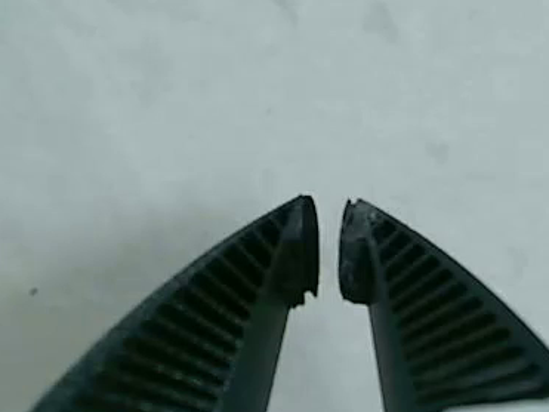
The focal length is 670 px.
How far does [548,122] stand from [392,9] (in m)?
0.046

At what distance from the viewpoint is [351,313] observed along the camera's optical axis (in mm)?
146

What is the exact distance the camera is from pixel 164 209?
145mm

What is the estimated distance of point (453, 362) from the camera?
0.089 m

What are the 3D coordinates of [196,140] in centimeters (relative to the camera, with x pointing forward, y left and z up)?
(14.6, 1.7, 1.4)

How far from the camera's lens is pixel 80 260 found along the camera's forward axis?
0.143 m

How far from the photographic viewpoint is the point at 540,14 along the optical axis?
15.5 centimetres

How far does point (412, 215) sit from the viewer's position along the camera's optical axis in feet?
0.490

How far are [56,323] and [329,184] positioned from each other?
0.061m

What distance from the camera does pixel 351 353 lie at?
5.72 inches

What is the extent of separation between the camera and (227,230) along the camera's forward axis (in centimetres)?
14.6

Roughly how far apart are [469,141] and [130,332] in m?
0.090

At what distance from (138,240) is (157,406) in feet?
0.196

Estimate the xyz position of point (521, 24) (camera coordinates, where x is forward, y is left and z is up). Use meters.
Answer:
(0.155, -0.060, 0.044)

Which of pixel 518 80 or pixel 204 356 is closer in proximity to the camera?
pixel 204 356

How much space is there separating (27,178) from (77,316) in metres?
0.030

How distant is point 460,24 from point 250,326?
93mm

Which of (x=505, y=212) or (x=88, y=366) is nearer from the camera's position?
(x=88, y=366)

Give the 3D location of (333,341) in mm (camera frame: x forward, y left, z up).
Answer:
(145, -13, -28)

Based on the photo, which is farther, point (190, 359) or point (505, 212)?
point (505, 212)

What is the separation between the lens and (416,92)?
151mm
